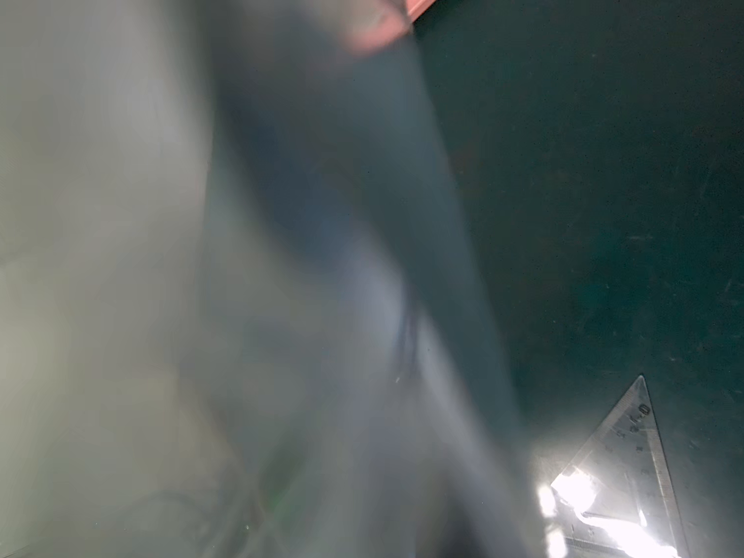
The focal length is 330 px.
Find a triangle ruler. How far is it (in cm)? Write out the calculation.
Position in the image: (613, 510)
Edges: (543, 507), (669, 476)
Apparent size = sqrt((669 - 543)^2 + (507 - 476)^2) = 130 px
Physical size: about 6.5 cm
Distance from the camera = focal length * physical size / apparent size = 330 * 6.5 / 130 = 16.5 cm
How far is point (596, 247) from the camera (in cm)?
17.0
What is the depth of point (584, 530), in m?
0.178
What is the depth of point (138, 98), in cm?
39.9
